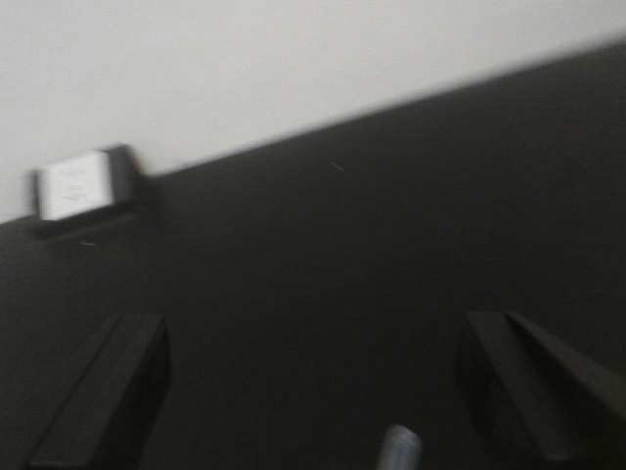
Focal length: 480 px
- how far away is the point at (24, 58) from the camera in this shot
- The depth is 59.1 cm.
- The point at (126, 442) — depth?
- About 8.8 cm.
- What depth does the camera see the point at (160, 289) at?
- About 52.5 cm from the camera.
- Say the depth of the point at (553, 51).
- Roughly 70.1 cm.
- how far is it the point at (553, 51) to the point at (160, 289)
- Best guess: 63.1 cm.
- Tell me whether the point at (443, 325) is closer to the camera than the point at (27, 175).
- Yes
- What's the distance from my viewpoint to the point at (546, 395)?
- Roughly 8.6 cm.
